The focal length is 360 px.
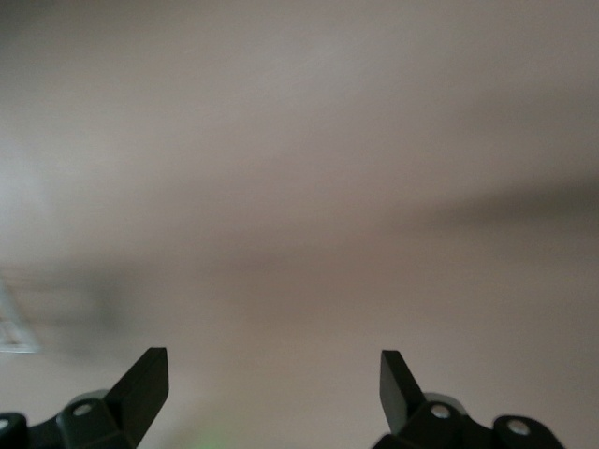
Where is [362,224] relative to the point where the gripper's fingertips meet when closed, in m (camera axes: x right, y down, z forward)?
(0.079, -0.062, 0.245)

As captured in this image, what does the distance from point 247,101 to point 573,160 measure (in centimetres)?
32.3

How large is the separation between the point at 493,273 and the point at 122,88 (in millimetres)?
496

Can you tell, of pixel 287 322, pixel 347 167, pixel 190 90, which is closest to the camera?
pixel 347 167

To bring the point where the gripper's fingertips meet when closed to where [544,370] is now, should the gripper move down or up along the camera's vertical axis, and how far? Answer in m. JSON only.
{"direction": "down", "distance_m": 0.098}

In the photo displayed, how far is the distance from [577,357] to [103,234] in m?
0.658

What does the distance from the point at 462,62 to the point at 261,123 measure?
0.694 ft

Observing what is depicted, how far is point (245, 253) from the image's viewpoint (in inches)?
19.24

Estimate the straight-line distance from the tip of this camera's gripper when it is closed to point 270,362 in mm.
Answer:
413

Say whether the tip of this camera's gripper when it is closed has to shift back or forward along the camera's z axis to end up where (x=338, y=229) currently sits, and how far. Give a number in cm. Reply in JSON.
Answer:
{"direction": "forward", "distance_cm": 25.9}

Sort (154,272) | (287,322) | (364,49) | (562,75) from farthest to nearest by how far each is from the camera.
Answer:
(154,272), (287,322), (364,49), (562,75)

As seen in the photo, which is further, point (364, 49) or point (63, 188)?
point (63, 188)

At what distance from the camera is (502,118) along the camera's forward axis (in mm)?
321

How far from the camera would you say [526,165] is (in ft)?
1.074

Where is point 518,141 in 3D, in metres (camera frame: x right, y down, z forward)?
(0.195, -0.076, 0.323)

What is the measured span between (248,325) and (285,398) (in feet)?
0.450

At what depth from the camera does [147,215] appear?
0.533 metres

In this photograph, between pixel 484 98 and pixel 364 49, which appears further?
pixel 364 49

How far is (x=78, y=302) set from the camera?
69.0 centimetres

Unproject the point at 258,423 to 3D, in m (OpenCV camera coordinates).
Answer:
(-0.074, 0.338, 0.615)

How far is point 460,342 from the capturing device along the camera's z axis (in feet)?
1.365

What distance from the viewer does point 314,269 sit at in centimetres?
45.6

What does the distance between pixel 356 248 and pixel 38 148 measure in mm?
524

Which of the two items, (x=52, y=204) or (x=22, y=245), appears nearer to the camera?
(x=52, y=204)

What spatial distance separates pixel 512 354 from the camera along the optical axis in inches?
15.67

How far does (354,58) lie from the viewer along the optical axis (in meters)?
0.348

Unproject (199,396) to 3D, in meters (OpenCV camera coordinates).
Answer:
(-0.185, 0.308, 0.652)
